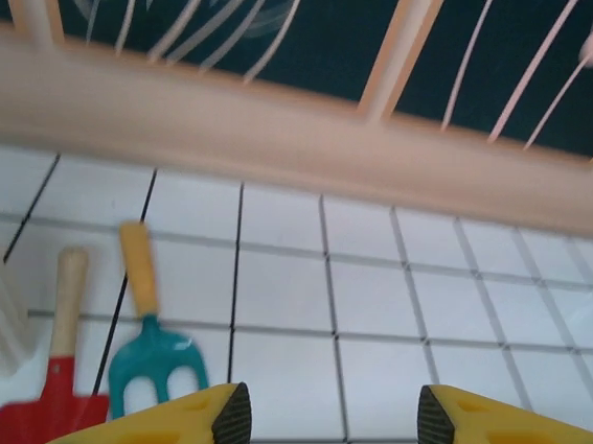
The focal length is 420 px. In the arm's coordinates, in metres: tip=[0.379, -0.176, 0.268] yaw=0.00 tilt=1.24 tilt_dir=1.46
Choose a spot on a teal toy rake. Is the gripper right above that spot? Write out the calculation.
Teal toy rake: pixel (154, 356)
Going straight down, the gripper lands: below the picture
Gap right in the picture ≈ -0.073 m
Gap up in the picture ≈ 0.130 m
Picture right, in the arm's axes = (cos(yaw), sin(yaw)) = (cos(0.00), sin(0.00)) = (1.000, 0.000)
Picture up, in the arm's axes = (-sin(yaw), cos(yaw)) = (0.000, 1.000)
Move = gap right * picture right + gap up * picture up = -0.073 * (1.000, 0.000) + 0.130 * (0.000, 1.000) = (-0.073, 0.130) m
New position = tip + move = (0.379, -0.176) + (-0.073, 0.130) = (0.306, -0.046) m
Length of the move = sqrt((-0.073)^2 + 0.130^2) = 0.149 m
Lined up (within 0.02 m)? 0.149 >= 0.02, so no
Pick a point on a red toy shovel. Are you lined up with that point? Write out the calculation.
Red toy shovel: pixel (48, 409)
Going straight down, the gripper lands: below the picture
Gap right in the picture ≈ -0.130 m
Gap up in the picture ≈ 0.078 m
Picture right, in the arm's axes = (cos(yaw), sin(yaw)) = (cos(0.00), sin(0.00)) = (1.000, 0.000)
Picture up, in the arm's axes = (-sin(yaw), cos(yaw)) = (0.000, 1.000)
Move = gap right * picture right + gap up * picture up = -0.130 * (1.000, 0.000) + 0.078 * (0.000, 1.000) = (-0.130, 0.078) m
New position = tip + move = (0.379, -0.176) + (-0.130, 0.078) = (0.249, -0.098) m
Length of the move = sqrt((-0.130)^2 + 0.078^2) = 0.152 m
Lined up (within 0.02 m)? 0.152 >= 0.02, so no
